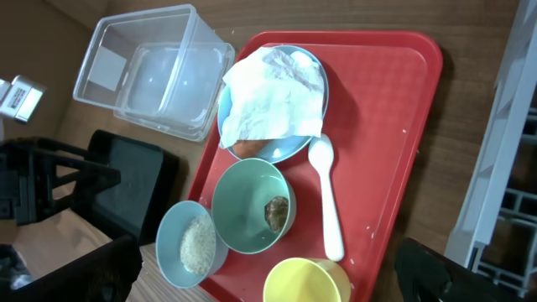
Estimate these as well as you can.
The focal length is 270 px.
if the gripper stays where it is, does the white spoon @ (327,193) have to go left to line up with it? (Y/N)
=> Y
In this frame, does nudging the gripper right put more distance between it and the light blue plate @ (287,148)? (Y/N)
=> N
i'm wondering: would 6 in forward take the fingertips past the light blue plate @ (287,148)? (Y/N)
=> N
